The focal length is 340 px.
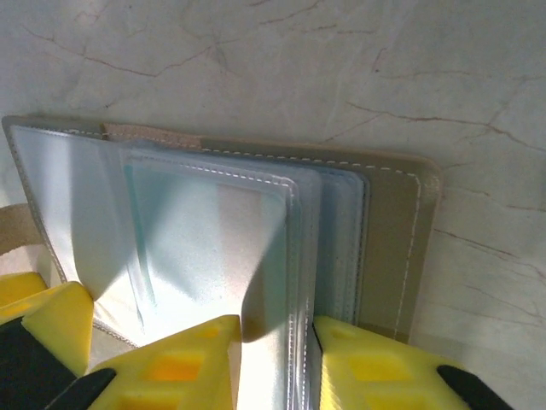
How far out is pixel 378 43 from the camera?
0.067 metres

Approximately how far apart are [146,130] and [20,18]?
0.204 feet

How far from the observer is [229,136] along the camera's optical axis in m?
0.092

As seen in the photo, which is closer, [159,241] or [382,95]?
[382,95]

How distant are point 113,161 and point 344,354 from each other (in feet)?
0.292

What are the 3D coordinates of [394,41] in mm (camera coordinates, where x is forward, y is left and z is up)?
(66, -25, 32)

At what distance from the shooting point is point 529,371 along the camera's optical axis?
0.255 feet

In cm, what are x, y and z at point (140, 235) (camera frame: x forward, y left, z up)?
(11.7, 4.5, -1.0)

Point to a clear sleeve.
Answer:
(213, 231)

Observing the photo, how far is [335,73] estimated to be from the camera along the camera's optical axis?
0.240 ft

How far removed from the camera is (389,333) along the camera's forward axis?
90 millimetres

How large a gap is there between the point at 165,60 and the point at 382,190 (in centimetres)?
6.8

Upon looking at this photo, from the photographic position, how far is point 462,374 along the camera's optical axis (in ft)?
0.199

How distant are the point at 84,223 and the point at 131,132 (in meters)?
0.048

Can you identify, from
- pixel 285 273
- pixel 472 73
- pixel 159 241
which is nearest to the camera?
pixel 472 73

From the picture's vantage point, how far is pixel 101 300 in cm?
15.1

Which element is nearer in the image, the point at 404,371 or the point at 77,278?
the point at 404,371

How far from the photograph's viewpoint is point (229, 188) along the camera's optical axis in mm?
88
